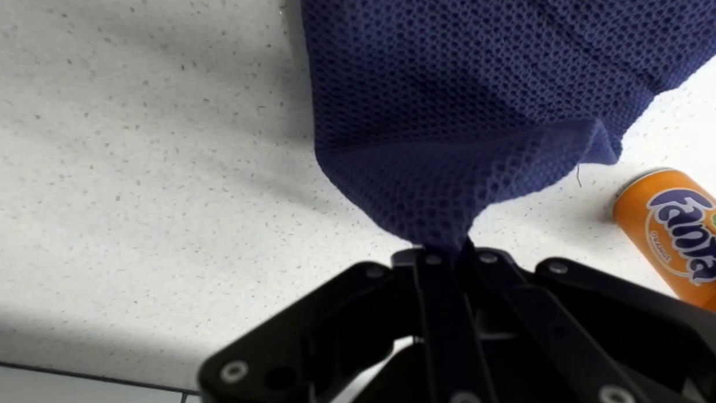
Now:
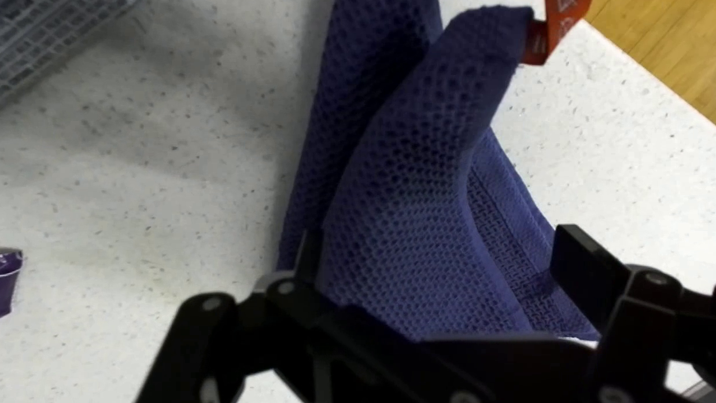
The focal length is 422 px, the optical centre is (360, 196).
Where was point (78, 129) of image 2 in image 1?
out of view
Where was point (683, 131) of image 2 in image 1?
out of view
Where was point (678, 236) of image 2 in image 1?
out of view
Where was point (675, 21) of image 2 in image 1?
out of view
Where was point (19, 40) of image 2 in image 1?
out of view
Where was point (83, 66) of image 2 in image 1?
out of view
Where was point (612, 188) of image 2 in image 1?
out of view
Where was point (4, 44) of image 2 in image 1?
out of view
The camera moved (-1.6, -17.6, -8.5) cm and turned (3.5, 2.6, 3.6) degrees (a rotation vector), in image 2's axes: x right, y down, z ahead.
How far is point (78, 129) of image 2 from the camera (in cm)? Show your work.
Match in image 1: out of view, so can't triangulate
Estimated depth ≈ 17.8 cm
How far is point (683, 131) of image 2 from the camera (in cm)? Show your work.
Match in image 1: out of view, so can't triangulate
Estimated depth ≈ 24.3 cm
